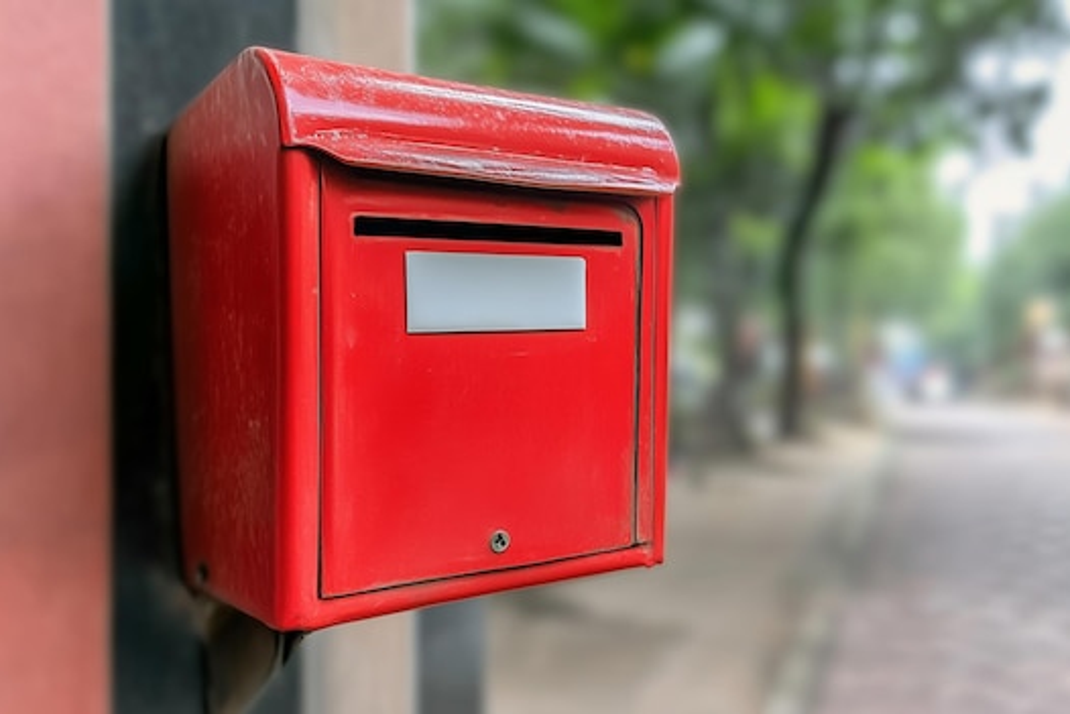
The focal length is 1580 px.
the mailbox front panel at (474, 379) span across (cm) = 23
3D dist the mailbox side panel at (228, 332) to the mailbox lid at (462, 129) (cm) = 18
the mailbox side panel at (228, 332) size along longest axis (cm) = 32
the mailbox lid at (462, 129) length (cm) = 26
